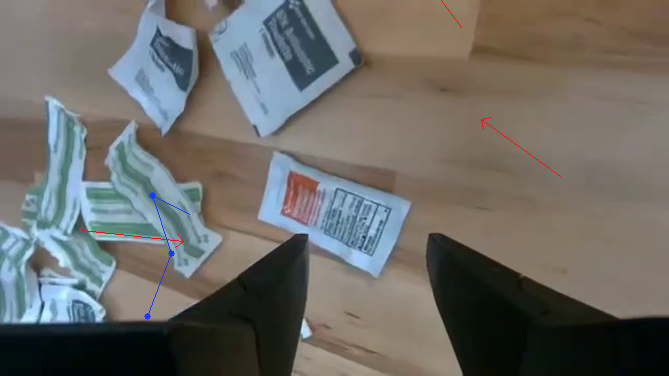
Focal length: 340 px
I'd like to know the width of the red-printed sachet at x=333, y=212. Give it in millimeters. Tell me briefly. Maybe 31 mm.
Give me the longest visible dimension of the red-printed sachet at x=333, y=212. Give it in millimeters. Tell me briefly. 63 mm.
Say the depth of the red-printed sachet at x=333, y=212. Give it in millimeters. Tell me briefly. Close to 141 mm.
